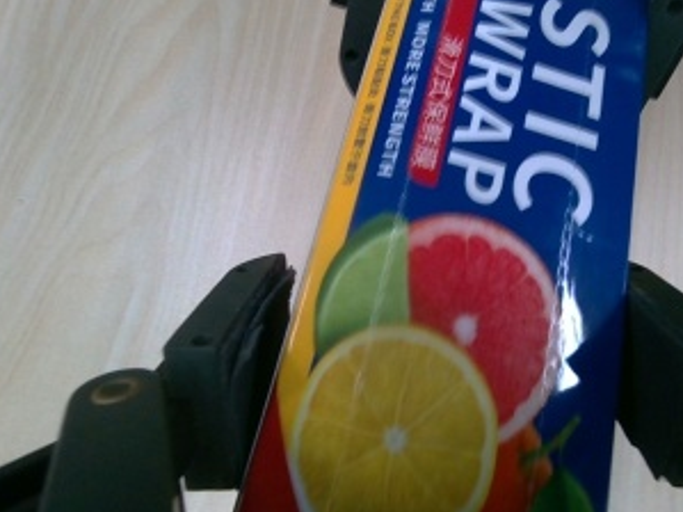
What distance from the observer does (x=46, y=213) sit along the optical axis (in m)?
0.196

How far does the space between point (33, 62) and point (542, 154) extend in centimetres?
21.2

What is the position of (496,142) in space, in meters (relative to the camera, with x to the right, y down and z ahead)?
(0.024, -0.018, 0.076)

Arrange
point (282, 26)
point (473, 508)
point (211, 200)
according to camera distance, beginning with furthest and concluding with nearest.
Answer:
point (282, 26)
point (211, 200)
point (473, 508)

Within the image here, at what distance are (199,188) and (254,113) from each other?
0.129 feet

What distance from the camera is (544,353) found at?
0.069 meters

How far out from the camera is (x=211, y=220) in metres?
0.199

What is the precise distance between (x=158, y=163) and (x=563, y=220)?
0.170 meters

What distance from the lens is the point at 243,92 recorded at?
21.3 centimetres

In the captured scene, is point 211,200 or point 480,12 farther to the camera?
point 211,200

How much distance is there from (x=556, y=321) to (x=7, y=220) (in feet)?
0.655

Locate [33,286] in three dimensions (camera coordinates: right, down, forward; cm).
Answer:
(-11.1, 1.1, 19.0)

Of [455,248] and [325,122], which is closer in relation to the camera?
[455,248]

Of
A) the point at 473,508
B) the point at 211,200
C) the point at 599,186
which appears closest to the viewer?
the point at 473,508

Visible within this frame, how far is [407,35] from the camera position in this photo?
3.22 inches

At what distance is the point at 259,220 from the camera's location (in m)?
0.201

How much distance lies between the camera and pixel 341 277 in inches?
2.90

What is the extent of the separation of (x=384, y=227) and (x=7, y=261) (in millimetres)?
173

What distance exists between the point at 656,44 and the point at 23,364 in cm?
21.4

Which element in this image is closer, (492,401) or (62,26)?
(492,401)

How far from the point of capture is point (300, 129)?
0.692 feet

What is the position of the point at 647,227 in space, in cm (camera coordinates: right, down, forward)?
(13.8, -1.3, 21.1)

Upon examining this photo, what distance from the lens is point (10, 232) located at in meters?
0.194
